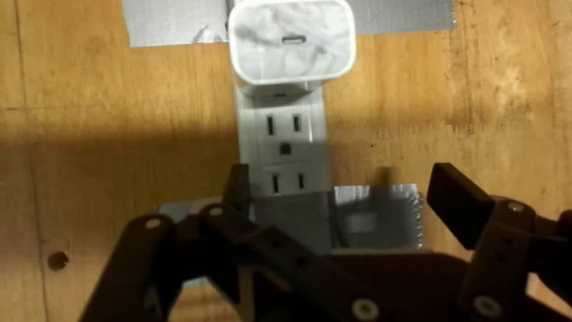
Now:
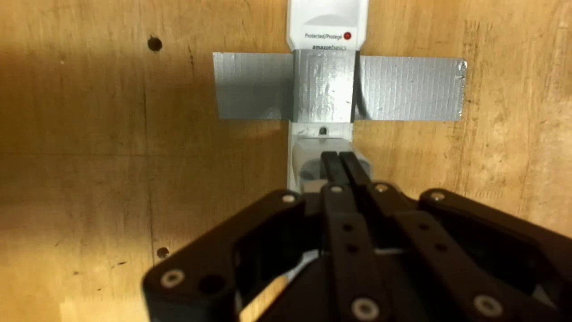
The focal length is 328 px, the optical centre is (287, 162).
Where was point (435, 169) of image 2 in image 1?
[437, 95]
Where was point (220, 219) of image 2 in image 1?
[145, 197]
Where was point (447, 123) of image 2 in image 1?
[440, 33]
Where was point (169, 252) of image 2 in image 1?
[68, 260]
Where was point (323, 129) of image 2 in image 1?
moved
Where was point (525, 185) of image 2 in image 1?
[555, 108]
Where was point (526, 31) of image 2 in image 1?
out of view
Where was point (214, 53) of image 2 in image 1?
out of view
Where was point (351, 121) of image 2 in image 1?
moved
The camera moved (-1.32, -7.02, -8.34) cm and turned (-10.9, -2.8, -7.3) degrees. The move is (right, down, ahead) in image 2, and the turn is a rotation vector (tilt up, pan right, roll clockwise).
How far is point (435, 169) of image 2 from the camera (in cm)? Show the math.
Match in image 1: (437, 95)
Lens distortion: small
Corrected for the turn = (437, 95) rotated by (10.9, 2.8, 7.3) degrees = (478, 47)
Shift in y = 47 - 169 = -122 px
Pixels from centre = 47 - 162 = -115 px
Depth = (focal length * move down - pixels from centre * move ahead) / shift = (328 * (-7.02) - (-115) * (-8.34)) / (-122) = (-2302.56 - 959.1) / (-122) = -3261.66 / (-122) = 26.7 cm
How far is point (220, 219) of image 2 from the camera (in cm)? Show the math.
Match in image 1: (145, 197)
Lens distortion: small
Corrected for the turn = (145, 197) rotated by (10.9, 2.8, 7.3) degrees = (164, 117)
Shift in y = 117 - 219 = -102 px
Pixels from centre = 117 - 162 = -45 px
Depth = (focal length * move down - pixels from centre * move ahead) / shift = (328 * (-7.02) - (-45) * (-8.34)) / (-102) = (-2302.56 - 375.3) / (-102) = -2677.86 / (-102) = 26.3 cm
